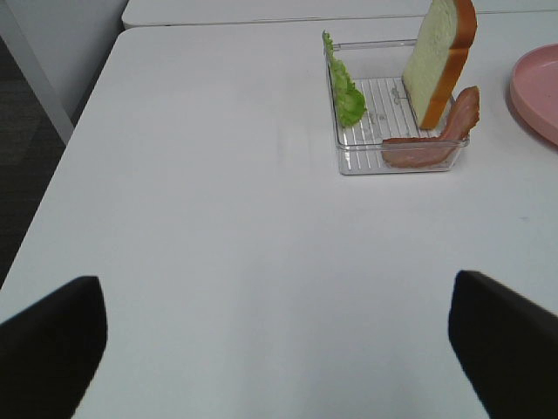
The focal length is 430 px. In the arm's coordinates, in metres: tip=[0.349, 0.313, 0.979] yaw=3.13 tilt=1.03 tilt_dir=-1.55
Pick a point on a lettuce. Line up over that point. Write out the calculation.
Lettuce: at (348, 92)
Where the gripper would land: below the image
Offset right in the image: about 0.080 m
Offset up in the image: about 0.360 m
Image right, in the arm's axes = (cos(yaw), sin(yaw)) = (cos(3.13), sin(3.13)) = (-1.000, 0.012)
Image up, in the arm's axes = (-sin(yaw), cos(yaw)) = (-0.012, -1.000)
Move = offset right * image right + offset up * image up = 0.080 * (-1.000, 0.012) + 0.360 * (-0.012, -1.000) = (-0.084, -0.359) m
Target = tip + move = (0.349, 0.313) + (-0.084, -0.359) = (0.265, -0.046) m
Length of the move = sqrt((-0.084)^2 + (-0.359)^2) = 0.369 m
Already lined up (within 0.02 m)? 0.369 >= 0.02, so no
